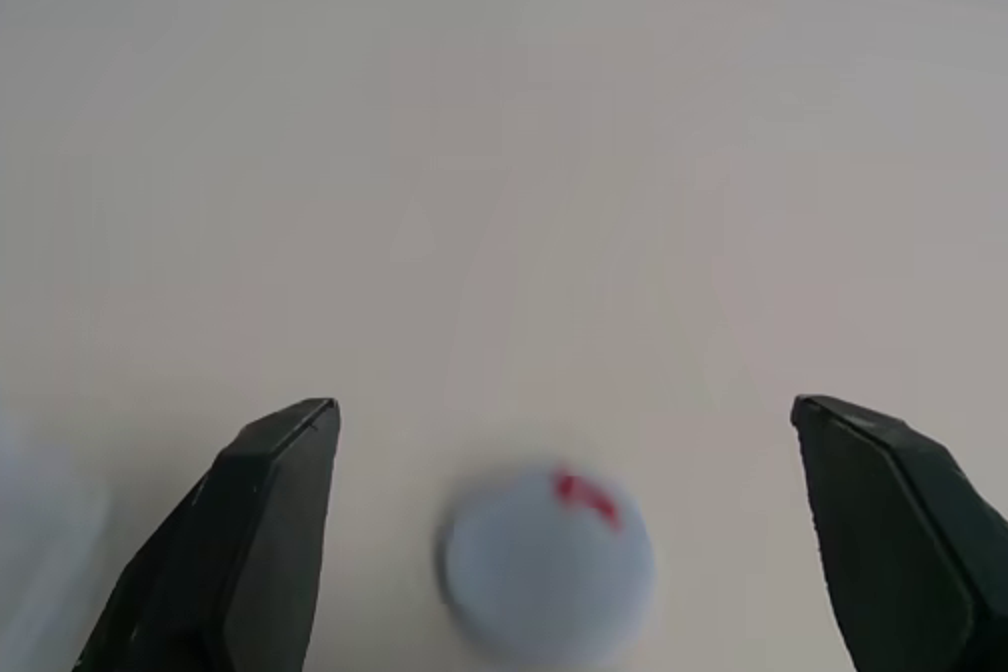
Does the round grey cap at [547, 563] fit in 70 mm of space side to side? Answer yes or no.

Yes.

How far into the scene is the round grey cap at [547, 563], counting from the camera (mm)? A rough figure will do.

182 mm.

